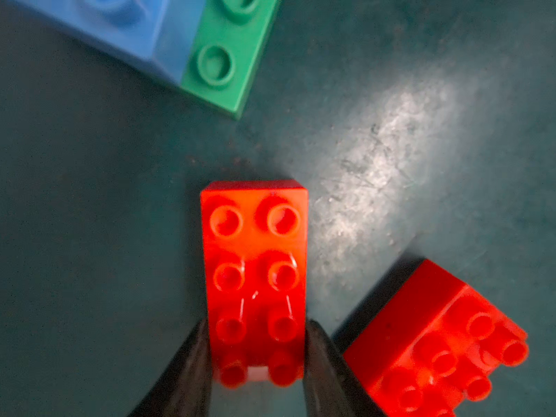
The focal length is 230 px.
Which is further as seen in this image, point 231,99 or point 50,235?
point 50,235

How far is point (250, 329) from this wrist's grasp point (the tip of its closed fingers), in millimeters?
19

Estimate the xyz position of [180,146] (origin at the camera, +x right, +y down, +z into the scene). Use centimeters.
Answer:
(-3.5, -2.1, 7.9)

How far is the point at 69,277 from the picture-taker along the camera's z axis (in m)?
0.084

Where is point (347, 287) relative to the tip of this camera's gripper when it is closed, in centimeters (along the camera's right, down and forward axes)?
(3.5, -1.8, 0.2)

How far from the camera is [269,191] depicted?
70 mm

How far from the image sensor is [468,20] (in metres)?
0.082

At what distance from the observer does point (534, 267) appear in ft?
0.350

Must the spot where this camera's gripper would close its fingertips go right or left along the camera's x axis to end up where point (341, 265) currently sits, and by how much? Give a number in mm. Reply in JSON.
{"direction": "right", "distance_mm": 33}

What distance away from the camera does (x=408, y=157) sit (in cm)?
8.9

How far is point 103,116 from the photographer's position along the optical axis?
0.243 ft

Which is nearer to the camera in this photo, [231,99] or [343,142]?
[231,99]

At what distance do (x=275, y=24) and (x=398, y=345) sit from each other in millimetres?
111

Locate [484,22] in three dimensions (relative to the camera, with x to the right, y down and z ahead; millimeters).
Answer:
(69, -59, 83)

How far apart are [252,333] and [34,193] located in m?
0.090

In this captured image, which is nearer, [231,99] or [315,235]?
[231,99]

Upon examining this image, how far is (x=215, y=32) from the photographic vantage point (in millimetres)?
55

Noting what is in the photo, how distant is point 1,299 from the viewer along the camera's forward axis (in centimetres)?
8.3

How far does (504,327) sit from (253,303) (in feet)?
0.281

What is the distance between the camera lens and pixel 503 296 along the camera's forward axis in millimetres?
108

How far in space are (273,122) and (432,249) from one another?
0.079m

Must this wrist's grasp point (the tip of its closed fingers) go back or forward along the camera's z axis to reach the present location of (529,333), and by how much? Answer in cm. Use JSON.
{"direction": "forward", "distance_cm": 1.8}

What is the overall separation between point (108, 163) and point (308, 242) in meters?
0.078

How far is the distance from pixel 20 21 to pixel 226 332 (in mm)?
114

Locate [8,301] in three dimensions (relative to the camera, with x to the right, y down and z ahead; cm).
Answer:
(-10.5, 3.4, 8.3)
